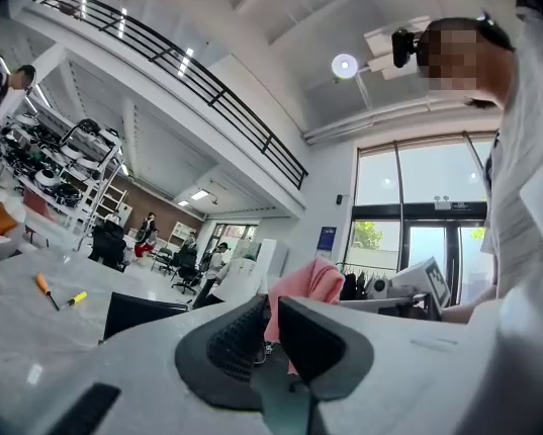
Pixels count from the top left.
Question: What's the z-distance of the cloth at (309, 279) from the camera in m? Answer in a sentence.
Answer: The cloth at (309, 279) appears at a camera distance of 0.14 metres.

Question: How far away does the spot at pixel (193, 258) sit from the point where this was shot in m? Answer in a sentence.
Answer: The depth at the spot at pixel (193, 258) is 4.17 metres.

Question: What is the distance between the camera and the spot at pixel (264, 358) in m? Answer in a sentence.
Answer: The camera is separated from the spot at pixel (264, 358) by 1.43 metres.

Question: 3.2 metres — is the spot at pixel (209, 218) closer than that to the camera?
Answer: No

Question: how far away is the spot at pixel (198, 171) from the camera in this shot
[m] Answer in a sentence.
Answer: The spot at pixel (198, 171) is at a depth of 3.42 metres.

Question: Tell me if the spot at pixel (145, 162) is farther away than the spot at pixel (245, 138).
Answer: Yes

